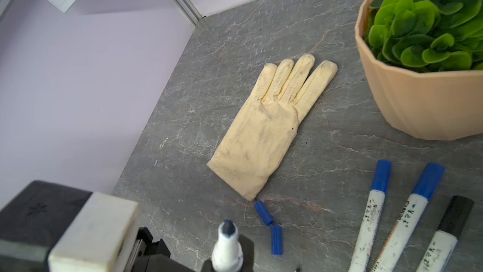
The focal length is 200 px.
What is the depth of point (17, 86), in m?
0.474
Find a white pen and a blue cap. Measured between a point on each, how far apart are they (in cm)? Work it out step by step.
White pen: pixel (394, 246), depth ≈ 19.0 cm
Blue cap: pixel (433, 171), depth ≈ 19.3 cm
Difference across the image ≈ 7.9 cm
Depth difference = 19.3 − 19.0 = 0.3 cm
Distance = √(difference across the image² + depth difference²) = √(7.9² + 0.3²) = 7.9 cm
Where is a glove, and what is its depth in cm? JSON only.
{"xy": [254, 146], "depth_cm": 34.2}
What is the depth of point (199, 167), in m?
0.420
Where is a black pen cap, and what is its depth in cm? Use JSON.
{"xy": [458, 210], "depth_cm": 17.5}
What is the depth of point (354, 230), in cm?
22.4
